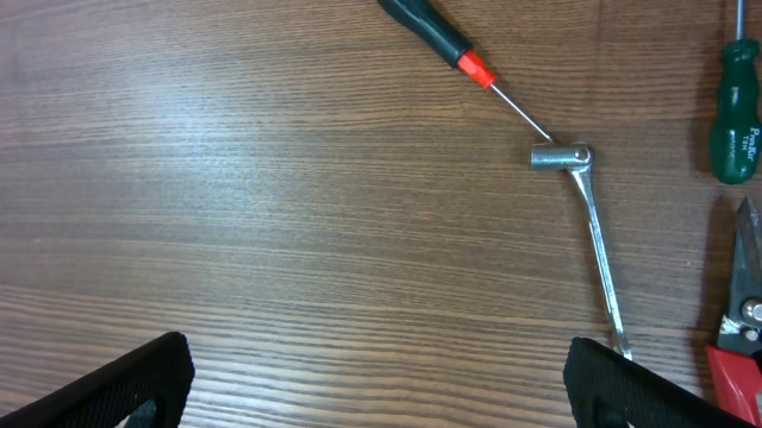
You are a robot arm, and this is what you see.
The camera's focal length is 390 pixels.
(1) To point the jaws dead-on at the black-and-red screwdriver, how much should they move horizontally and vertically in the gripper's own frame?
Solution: 40 mm right and 71 mm up should do it.
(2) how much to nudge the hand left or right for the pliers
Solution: Close to 189 mm right.
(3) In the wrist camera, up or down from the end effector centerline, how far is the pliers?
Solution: 83 mm down in the wrist view.
